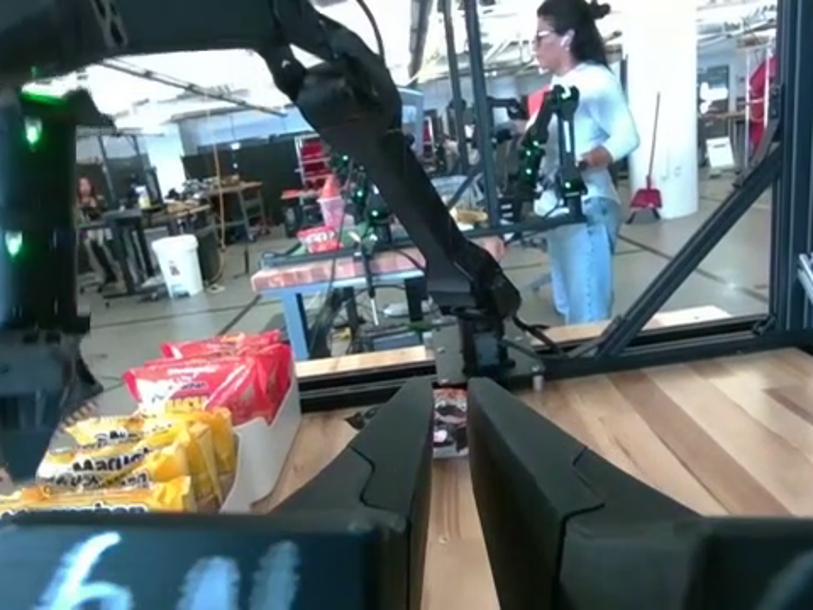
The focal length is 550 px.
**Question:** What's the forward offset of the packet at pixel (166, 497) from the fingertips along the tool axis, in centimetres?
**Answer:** Around 19 centimetres forward.

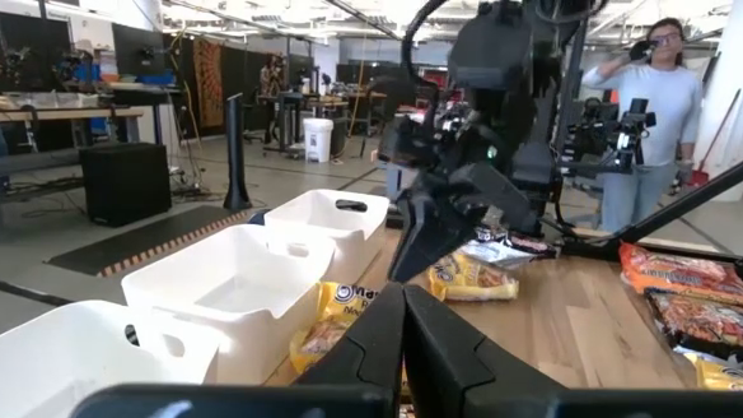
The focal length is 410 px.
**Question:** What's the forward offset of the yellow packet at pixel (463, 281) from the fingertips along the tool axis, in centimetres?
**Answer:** Around 38 centimetres forward.

